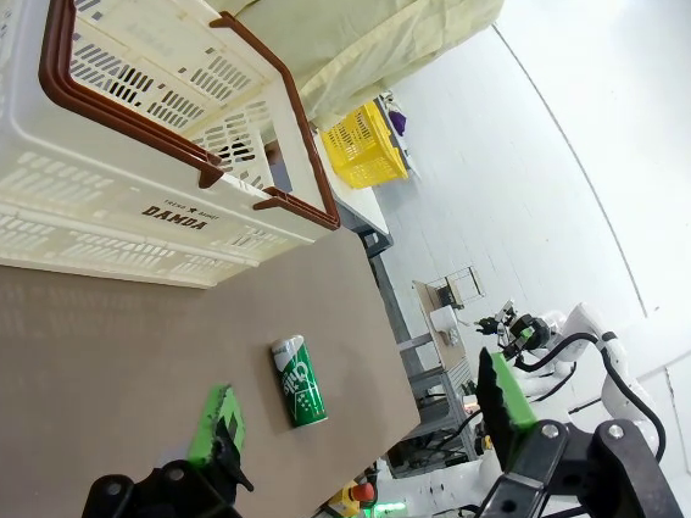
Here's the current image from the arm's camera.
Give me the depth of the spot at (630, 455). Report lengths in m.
0.079

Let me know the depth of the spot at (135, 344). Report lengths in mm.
420

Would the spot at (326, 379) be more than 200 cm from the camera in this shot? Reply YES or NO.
NO

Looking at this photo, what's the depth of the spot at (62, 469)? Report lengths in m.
0.278

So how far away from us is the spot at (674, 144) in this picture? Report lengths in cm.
350.8

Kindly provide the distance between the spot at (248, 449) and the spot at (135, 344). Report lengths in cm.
19.9

